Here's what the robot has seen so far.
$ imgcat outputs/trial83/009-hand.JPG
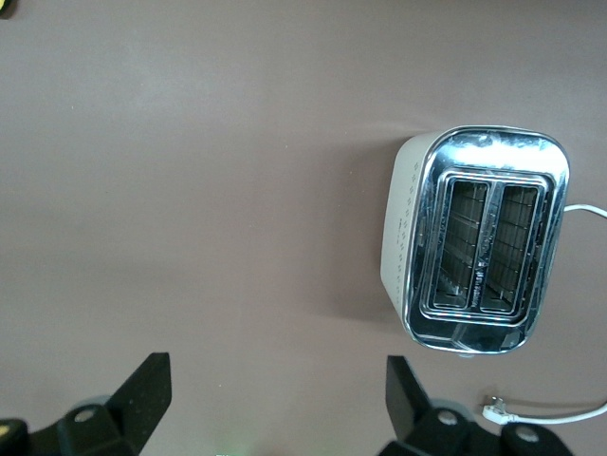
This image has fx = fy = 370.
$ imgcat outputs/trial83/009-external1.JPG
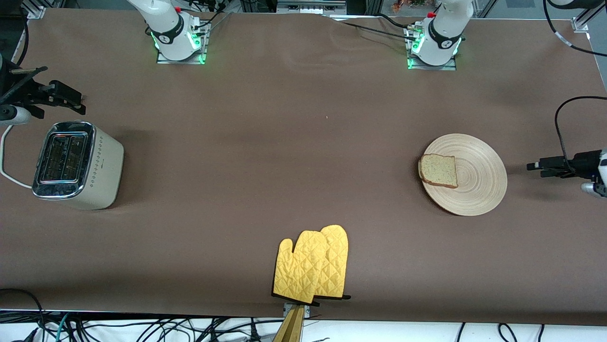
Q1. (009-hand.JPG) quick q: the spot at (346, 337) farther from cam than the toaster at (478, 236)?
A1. yes

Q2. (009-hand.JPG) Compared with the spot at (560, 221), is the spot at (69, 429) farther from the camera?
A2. no

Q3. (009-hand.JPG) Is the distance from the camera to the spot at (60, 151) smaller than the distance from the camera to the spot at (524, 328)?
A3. no

